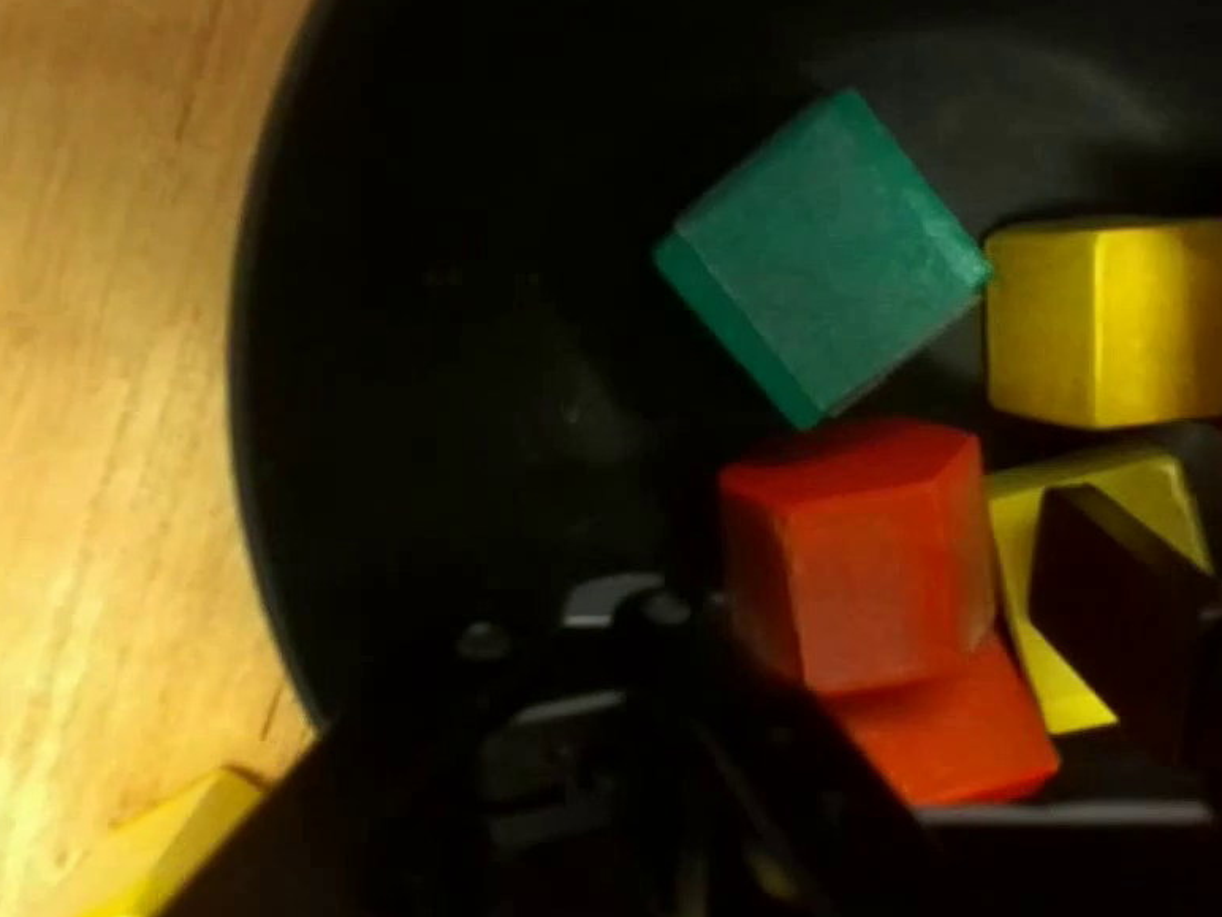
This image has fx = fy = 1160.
If the yellow cube @ (1115, 289) gets towed away from the middle of the image, which side goes first, left or right?
1: right
2: left
Answer: 1
Which horizontal direction in the camera image points from the yellow cube @ (1115, 289) toward the green block @ (820, 257): left or right?
1: left
2: right
Answer: 1
